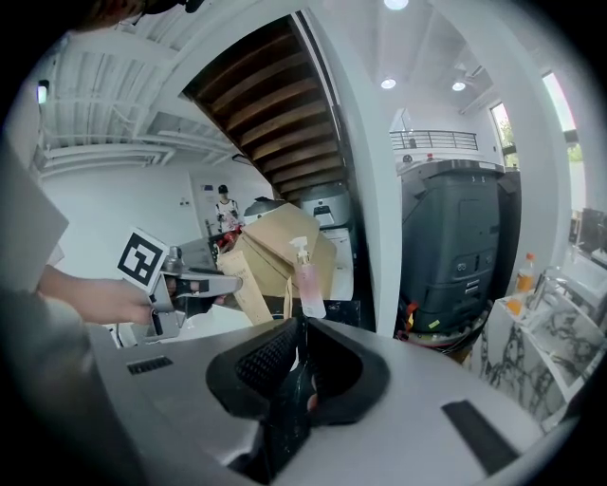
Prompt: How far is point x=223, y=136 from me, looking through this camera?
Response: 6.3 ft

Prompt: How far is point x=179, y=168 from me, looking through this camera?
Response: 6.2 ft

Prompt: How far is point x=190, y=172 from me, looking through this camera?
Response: 6.8 ft

